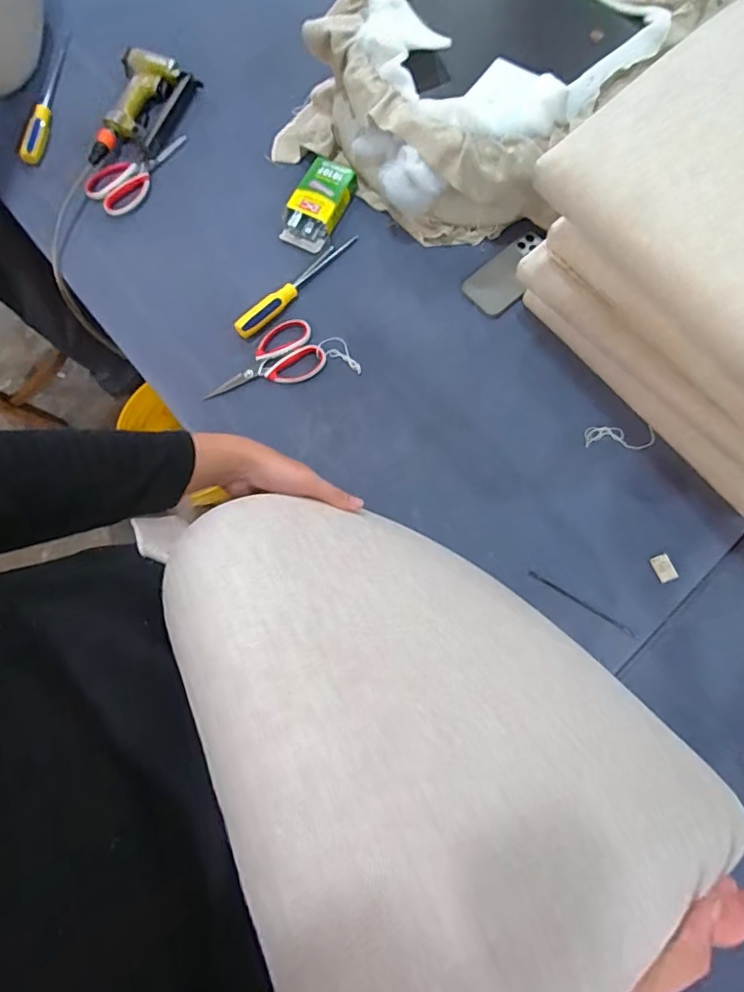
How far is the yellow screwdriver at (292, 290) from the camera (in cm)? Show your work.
Opposite edges: (237, 334), (355, 236)
Actual size across the view: about 24.1 cm
Apparent size = sqrt((355 - 237)^2 + (334 - 236)^2) = 153 px
Focal length: about 500 px
Distance from the camera = focal length * actual size / apparent size = 500 * 24.1 / 153 = 78.8 cm
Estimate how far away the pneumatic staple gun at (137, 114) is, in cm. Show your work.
Opposite edges: (139, 48), (97, 166)
Actual size across the view: about 21.7 cm
Apparent size = sqrt((139 - 97)^2 + (166 - 48)^2) = 125 px
Distance from the camera = focal length * actual size / apparent size = 500 * 21.7 / 125 = 86.8 cm
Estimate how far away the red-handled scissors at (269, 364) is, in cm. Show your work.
Opposite edges: (207, 394), (320, 372)
Actual size across the view: about 17.6 cm
Apparent size = sqrt((320 - 207)^2 + (394 - 372)^2) = 115 px
Distance from the camera = focal length * actual size / apparent size = 500 * 17.6 / 115 = 76.5 cm
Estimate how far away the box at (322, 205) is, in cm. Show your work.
Opposite edges: (338, 162), (294, 247)
Actual size across the view: about 15.7 cm
Apparent size = sqrt((338 - 294)^2 + (247 - 162)^2) = 96 px
Distance from the camera = focal length * actual size / apparent size = 500 * 15.7 / 96 = 81.8 cm
